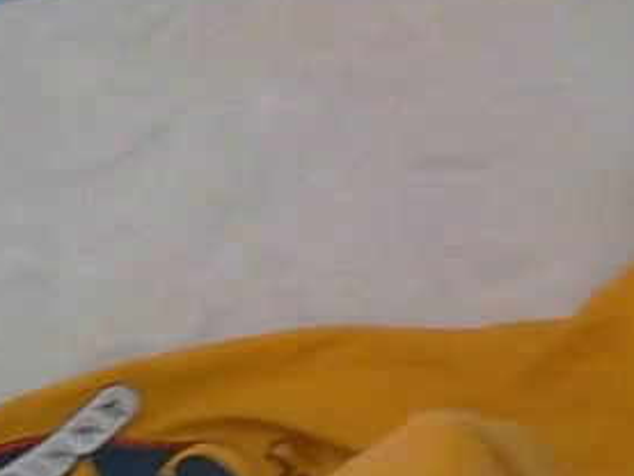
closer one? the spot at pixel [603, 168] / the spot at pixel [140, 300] the spot at pixel [603, 168]
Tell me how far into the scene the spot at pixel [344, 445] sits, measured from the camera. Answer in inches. 15.4 in
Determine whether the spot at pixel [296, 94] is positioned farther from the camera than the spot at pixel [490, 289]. yep
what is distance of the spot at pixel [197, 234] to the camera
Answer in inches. 19.5 in
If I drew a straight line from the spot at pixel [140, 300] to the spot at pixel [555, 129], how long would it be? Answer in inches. 9.1 in
